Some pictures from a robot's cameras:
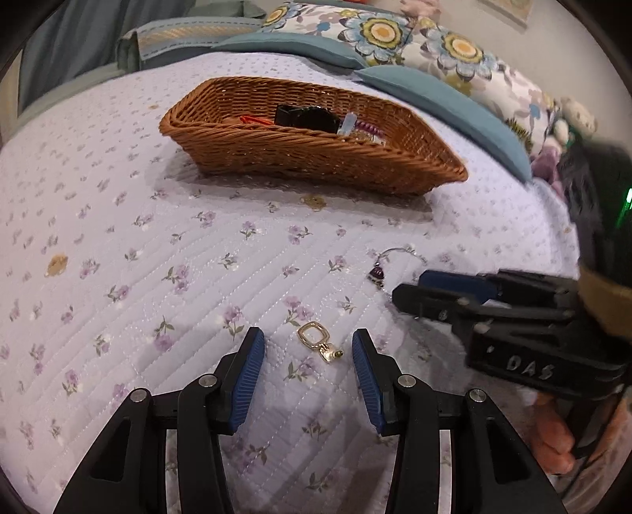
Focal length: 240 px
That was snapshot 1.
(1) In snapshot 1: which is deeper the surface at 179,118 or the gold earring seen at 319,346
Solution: The surface at 179,118 is deeper.
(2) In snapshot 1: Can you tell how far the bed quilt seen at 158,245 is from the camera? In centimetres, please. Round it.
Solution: About 14cm.
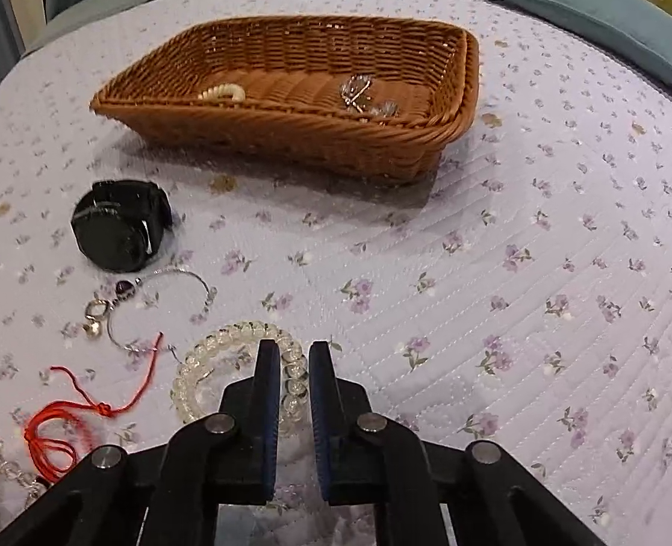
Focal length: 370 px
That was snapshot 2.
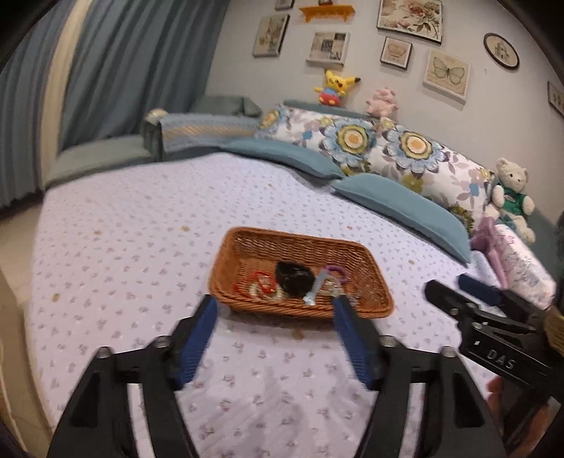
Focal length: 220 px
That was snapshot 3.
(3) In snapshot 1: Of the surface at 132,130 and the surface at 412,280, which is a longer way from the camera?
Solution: The surface at 132,130, it's more distant.
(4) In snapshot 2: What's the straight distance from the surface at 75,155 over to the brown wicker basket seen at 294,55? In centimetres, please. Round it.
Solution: Roughly 23cm.
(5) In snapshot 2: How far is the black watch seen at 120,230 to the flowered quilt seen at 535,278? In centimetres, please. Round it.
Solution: ~23cm
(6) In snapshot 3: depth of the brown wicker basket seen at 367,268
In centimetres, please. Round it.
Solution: It's roughly 40cm from the lens.
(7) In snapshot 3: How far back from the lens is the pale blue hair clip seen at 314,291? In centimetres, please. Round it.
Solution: About 36cm.
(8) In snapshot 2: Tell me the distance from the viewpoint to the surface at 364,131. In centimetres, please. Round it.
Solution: Close to 17cm.
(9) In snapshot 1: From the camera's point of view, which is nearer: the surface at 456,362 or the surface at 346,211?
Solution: That would be the surface at 456,362.
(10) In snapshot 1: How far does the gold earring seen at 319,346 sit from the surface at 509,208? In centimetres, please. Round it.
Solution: Somewhere around 51cm.
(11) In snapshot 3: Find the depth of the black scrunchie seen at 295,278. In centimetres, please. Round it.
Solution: Roughly 34cm from the viewpoint.
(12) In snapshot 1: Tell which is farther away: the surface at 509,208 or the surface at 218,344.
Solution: Probably the surface at 509,208.
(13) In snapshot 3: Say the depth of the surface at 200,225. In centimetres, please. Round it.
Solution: Looks like 50cm.
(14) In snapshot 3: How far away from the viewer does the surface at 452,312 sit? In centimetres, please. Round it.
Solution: The depth is 11cm.
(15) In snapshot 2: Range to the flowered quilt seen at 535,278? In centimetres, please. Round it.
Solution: I'd say 18cm.
